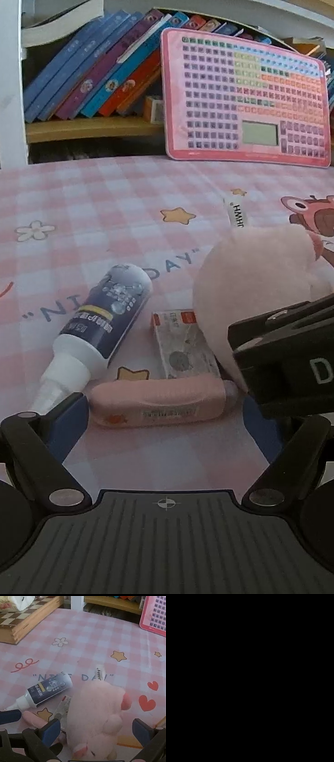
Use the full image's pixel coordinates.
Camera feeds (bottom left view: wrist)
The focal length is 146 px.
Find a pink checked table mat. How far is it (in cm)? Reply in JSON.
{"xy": [80, 634], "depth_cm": 35.1}
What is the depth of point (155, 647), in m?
0.353
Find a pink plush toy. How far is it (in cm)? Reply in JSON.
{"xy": [96, 712], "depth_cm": 15.6}
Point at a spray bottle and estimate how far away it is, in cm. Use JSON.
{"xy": [47, 693], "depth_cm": 21.0}
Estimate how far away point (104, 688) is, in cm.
16.5
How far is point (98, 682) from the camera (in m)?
0.172
